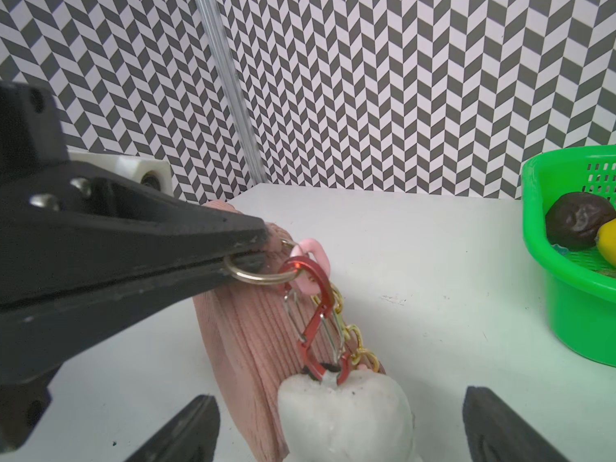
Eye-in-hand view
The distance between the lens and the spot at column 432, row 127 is 47.1 cm.
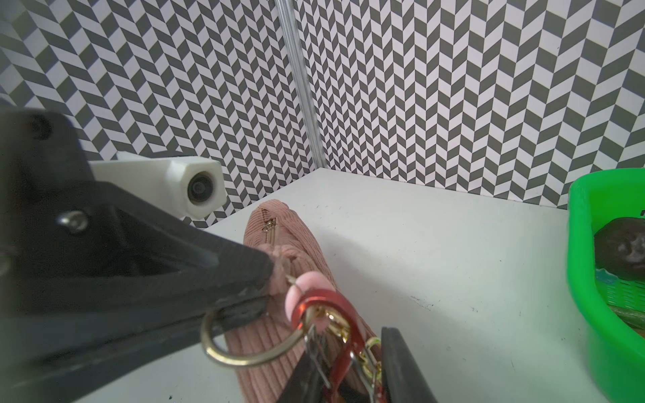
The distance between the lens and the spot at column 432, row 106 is 43.6 cm.
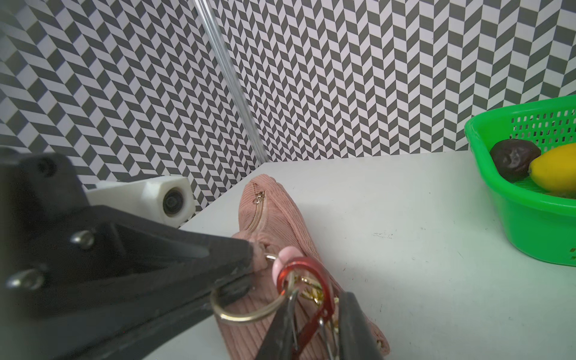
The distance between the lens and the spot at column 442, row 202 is 32.7 cm.
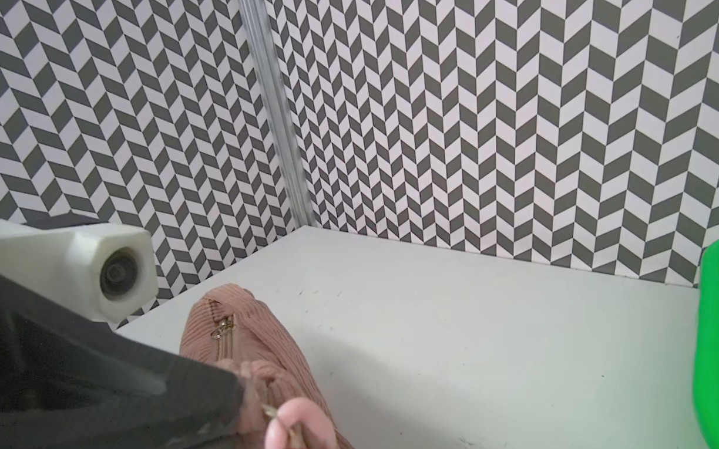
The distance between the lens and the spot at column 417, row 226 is 60.9 cm.
